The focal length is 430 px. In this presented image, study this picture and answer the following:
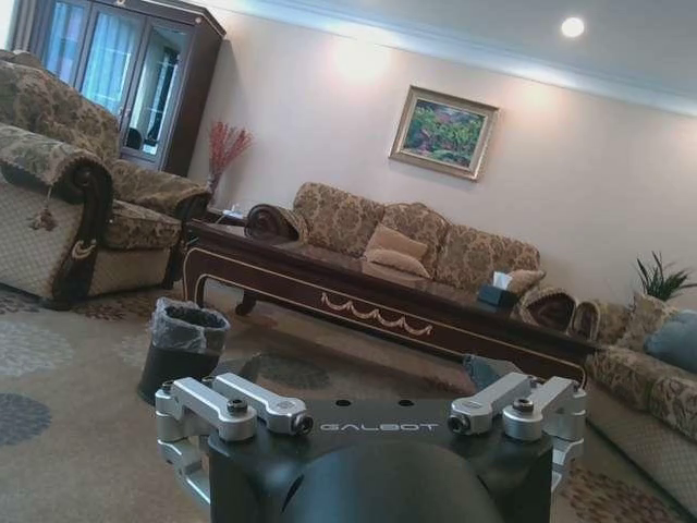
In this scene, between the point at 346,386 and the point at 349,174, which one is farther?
the point at 349,174

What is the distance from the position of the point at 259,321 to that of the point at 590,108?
10.591 feet

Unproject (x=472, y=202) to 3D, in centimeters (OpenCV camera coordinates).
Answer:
(112.5, -54.4, 370.9)

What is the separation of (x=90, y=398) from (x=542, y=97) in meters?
3.85

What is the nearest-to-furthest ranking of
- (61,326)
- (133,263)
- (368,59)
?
(61,326)
(133,263)
(368,59)

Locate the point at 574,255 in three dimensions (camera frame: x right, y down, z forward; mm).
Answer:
(1972, -77, 3606)

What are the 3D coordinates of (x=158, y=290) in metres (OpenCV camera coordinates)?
(-1.071, 0.150, 2.470)

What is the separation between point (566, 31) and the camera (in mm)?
3140

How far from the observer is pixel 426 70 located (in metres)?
3.72

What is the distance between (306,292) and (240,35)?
323.9 centimetres

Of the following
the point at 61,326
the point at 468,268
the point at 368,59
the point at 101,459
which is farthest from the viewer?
the point at 368,59

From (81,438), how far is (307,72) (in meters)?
3.59

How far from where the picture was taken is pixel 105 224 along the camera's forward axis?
1.86 m

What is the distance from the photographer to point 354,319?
1725mm

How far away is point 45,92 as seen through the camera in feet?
6.87

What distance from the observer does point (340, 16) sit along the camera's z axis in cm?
378.8

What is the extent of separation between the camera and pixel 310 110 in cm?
387.1

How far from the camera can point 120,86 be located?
3696mm

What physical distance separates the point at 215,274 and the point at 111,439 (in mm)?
829

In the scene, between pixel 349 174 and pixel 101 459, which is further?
pixel 349 174

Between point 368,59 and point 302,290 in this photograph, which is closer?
point 302,290

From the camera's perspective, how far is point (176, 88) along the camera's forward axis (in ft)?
11.81

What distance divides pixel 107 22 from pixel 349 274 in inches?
141.29
